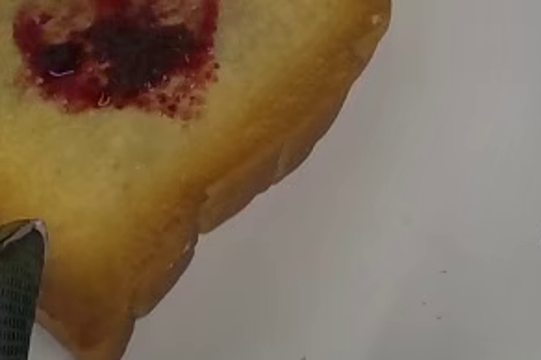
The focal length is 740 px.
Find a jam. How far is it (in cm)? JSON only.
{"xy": [113, 38], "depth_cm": 18.2}
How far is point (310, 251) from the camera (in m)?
0.174
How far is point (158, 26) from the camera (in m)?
0.185
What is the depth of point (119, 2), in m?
0.189
